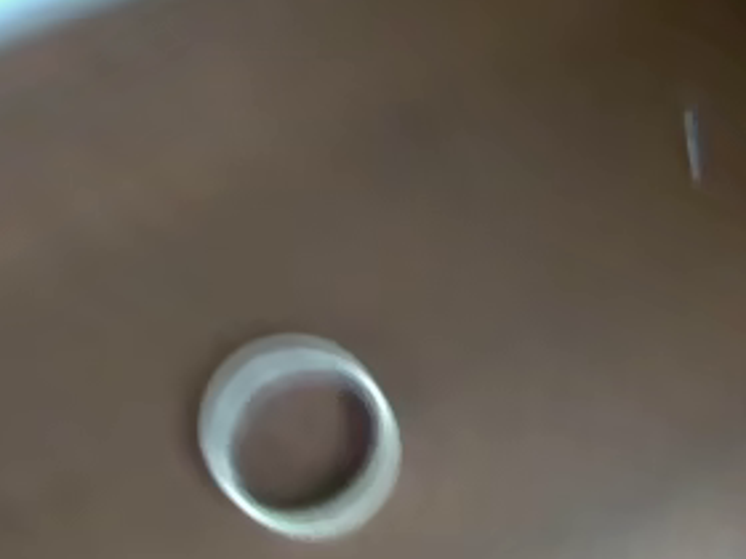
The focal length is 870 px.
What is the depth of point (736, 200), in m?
0.502
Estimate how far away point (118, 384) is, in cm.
45.7
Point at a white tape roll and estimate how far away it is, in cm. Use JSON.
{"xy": [286, 358], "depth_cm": 46.1}
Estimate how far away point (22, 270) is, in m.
0.472
